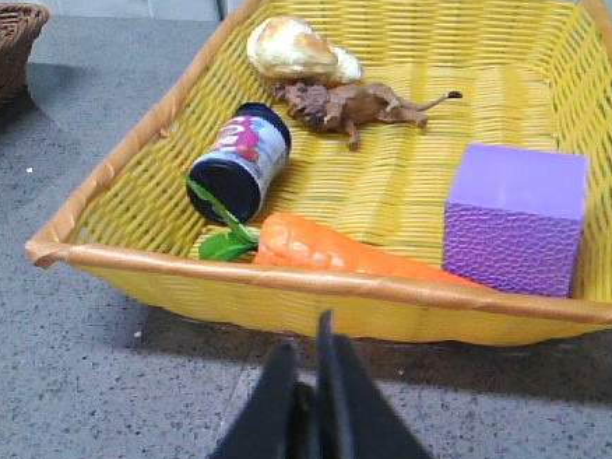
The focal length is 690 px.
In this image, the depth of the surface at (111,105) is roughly 60 cm.
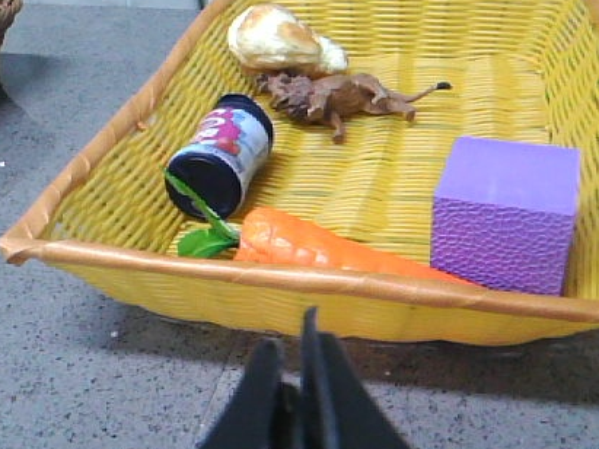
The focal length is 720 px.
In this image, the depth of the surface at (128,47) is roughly 69 cm.
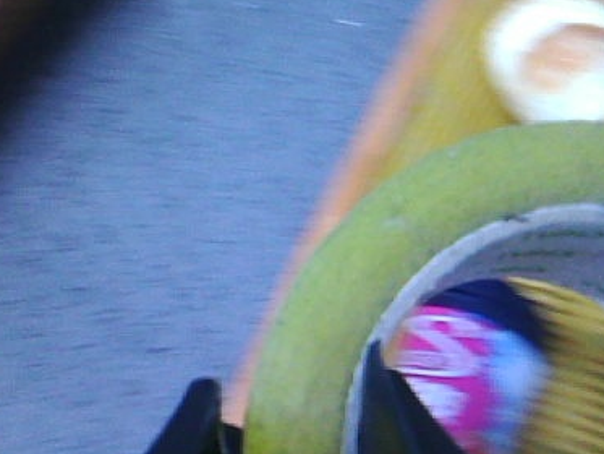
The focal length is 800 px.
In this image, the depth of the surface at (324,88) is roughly 38 cm.
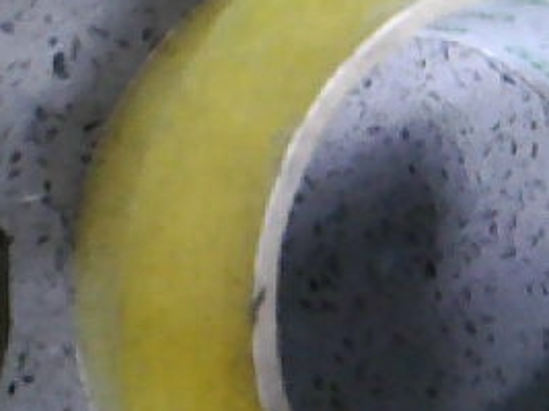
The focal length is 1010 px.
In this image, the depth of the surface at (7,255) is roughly 11 cm.
